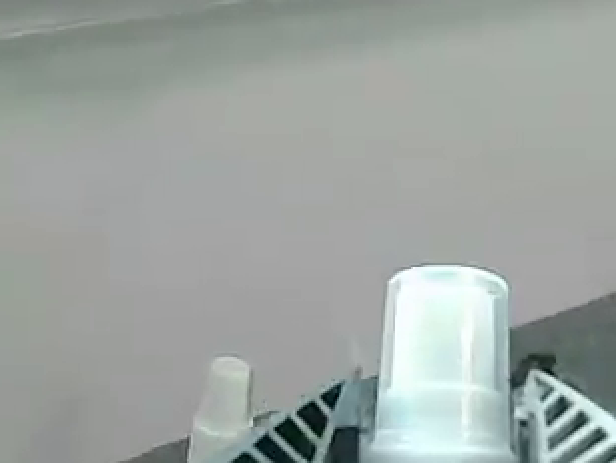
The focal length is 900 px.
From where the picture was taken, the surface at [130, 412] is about 48.0 cm away.
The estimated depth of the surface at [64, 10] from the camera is 35.4 cm.
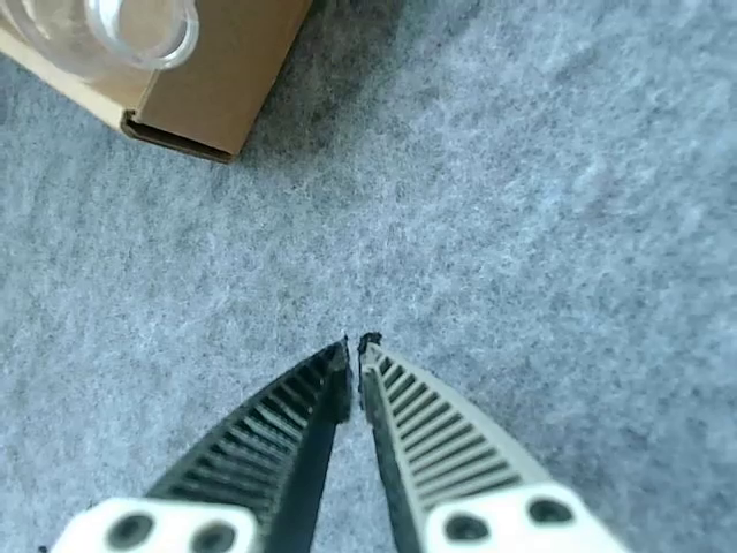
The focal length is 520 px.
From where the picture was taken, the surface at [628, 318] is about 11.6 cm away.
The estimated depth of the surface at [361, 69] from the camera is 14.0 cm.
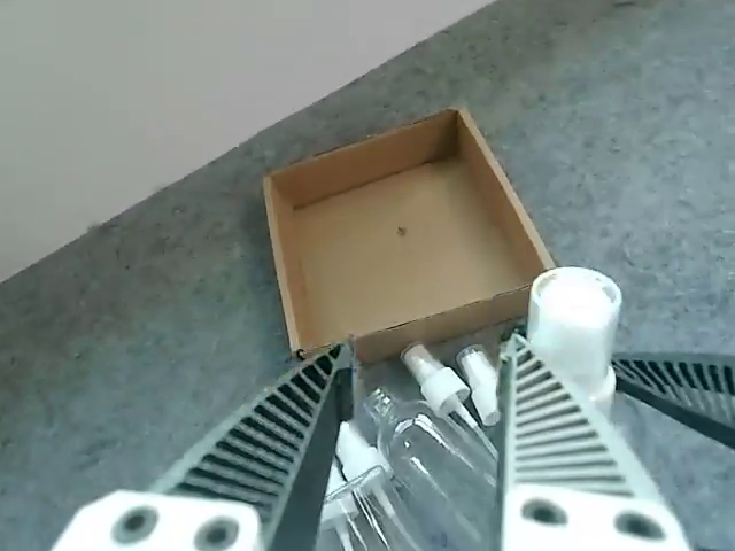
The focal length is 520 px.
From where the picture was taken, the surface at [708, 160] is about 35.0 cm away.
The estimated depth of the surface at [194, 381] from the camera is 34.4 cm.
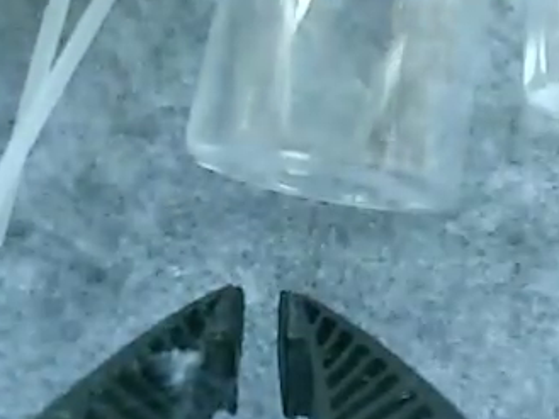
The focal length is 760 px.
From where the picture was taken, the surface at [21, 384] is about 13.2 cm away.
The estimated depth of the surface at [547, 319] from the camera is 13.7 cm.
